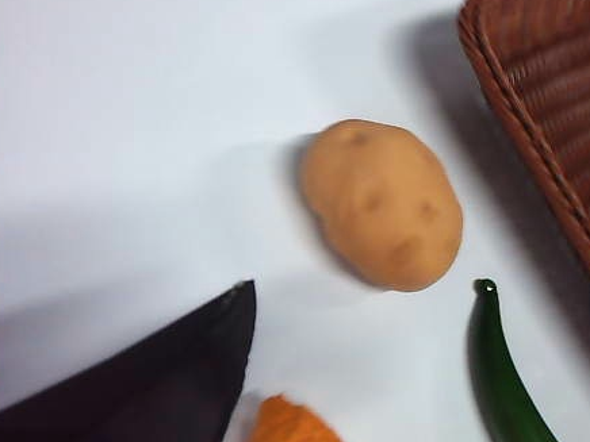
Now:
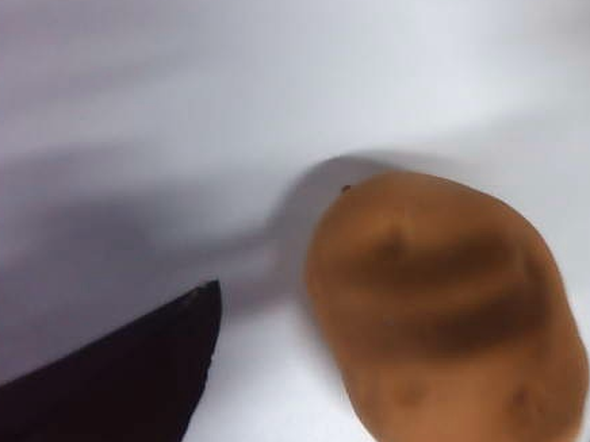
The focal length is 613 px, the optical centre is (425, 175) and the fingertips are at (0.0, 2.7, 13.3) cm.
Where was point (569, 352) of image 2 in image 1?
[448, 195]
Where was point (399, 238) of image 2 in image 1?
[360, 136]
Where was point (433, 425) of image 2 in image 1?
[384, 217]
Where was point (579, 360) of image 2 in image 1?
[455, 204]
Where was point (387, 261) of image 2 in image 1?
[355, 146]
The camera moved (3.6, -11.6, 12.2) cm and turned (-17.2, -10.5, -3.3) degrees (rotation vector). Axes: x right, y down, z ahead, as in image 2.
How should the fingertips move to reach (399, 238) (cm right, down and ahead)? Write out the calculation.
Same point in image 1: (360, 136)
Lens distortion: small
Without the rotation = (360, 136) rotated by (17.2, 10.5, 3.3) degrees = (481, -59)
Disparity in y = -59 − 238 = -297 px
Pixels from centre = -59 − 175 = -234 px
Depth = (focal length × move down − pixels from centre × move ahead) ÷ disparity = (613 × (-11.6) − (-234) × 12.2) ÷ (-297) = (-7110.8 − (-2854.8)) ÷ (-297) = -4256 ÷ (-297) = 14.3 cm
Right of the camera = (x − centre x) × depth ÷ focal length = (399 − 425) × 14.3 ÷ 613 = -0.6 cm
Down from the camera = (y − centre y) × depth ÷ focal length = (238 − 175) × 14.3 ÷ 613 = 1.5 cm
From the fingertips = (right, down, depth) − fingertips = (-0.6, 1.5, 14.3) − (0.0, 2.7, 13.3) = (-0.6, -1.2, 1.0) cm
Would closing now pinch that exact spot? maybe
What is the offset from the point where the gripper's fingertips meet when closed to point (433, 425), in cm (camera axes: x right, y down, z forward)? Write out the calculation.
Same point in image 1: (384, 217)
Lens distortion: small
Without the rotation = (384, 217) rotated by (17.2, 10.5, 3.3) degrees = (501, 30)
Disparity in y = 30 − 425 = -395 px
Pixels from centre = 30 − 175 = -145 px
Depth = (focal length × move down − pixels from centre × move ahead) ÷ disparity = (613 × (-11.6) − (-145) × 12.2) ÷ (-395) = (-7110.8 − (-1769)) ÷ (-395) = -5341.8 ÷ (-395) = 13.5 cm
Right of the camera = (x − centre x) × depth ÷ focal length = (433 − 425) × 13.5 ÷ 613 = 0.2 cm
Down from the camera = (y − centre y) × depth ÷ focal length = (425 − 175) × 13.5 ÷ 613 = 5.5 cm
From the fingertips = (right, down, depth) − fingertips = (0.2, 5.5, 13.5) − (0.0, 2.7, 13.3) = (0.2, 2.8, 0.2) cm
Would closing now pinch that exact spot? no
